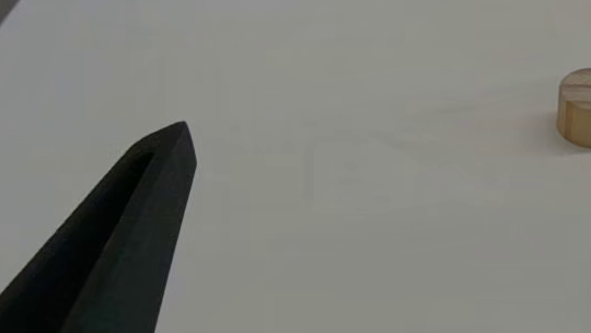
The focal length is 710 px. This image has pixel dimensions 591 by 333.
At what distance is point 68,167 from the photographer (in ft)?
1.147

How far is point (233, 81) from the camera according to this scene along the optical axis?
379 millimetres

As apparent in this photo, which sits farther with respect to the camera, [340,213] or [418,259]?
[340,213]

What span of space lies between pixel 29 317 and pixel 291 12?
357 millimetres

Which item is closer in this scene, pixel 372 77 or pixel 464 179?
pixel 464 179

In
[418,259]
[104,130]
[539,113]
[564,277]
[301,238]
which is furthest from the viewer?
[104,130]

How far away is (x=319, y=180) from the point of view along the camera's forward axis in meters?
0.306

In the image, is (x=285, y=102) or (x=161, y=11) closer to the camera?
(x=285, y=102)

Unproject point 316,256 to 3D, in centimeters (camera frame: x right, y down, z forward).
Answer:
(0.9, 3.4, 27.2)

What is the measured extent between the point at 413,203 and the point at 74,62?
0.772 ft

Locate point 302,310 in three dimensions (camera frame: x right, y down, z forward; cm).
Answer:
(0.3, 5.1, 25.4)

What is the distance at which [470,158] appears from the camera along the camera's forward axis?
0.296 metres

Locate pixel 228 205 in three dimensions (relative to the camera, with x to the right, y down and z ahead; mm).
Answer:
(-27, 16, 305)

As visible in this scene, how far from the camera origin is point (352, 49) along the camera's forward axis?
38.1cm

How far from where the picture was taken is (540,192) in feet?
0.892

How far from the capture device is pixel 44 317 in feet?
0.291

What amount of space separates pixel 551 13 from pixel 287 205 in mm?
191

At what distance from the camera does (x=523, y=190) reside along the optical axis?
27.5 centimetres

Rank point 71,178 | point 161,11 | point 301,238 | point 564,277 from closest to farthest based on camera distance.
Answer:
point 564,277, point 301,238, point 71,178, point 161,11

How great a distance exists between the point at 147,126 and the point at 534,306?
21.2cm

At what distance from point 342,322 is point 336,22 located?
0.695ft

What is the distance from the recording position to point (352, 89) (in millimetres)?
353

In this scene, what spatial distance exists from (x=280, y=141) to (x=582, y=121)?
0.446 ft
